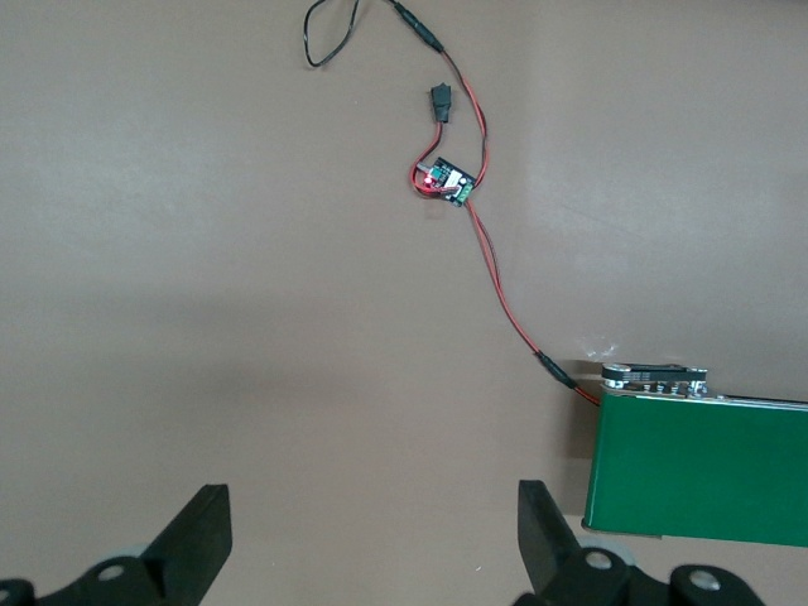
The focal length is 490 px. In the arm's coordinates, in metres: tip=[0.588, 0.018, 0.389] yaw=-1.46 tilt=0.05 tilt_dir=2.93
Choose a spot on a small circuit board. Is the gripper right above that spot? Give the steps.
Small circuit board: pixel (448, 181)
Where the gripper would land: (404, 317)
Offset right in the image ≈ 0.052 m
Offset up in the image ≈ 0.149 m
Image right, in the arm's axes = (cos(yaw), sin(yaw)) = (cos(-1.46), sin(-1.46)) = (0.111, -0.994)
Image up, in the arm's axes = (-sin(yaw), cos(yaw)) = (0.994, 0.111)
Move = offset right × image right + offset up × image up = 0.052 × (0.111, -0.994) + 0.149 × (0.994, 0.111) = (0.154, -0.035) m
New position = tip + move = (0.588, 0.018) + (0.154, -0.035) = (0.742, -0.017) m
Length of the move = √(0.154² + (-0.035)²) = 0.158 m
Lined up (within 0.02 m)? 0.158 ≥ 0.02, so no
